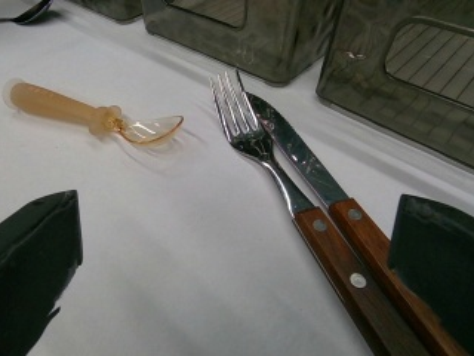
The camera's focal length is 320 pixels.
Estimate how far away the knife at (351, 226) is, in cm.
13.9
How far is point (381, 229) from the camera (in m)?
0.147
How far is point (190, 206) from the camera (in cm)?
16.0
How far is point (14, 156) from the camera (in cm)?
19.1
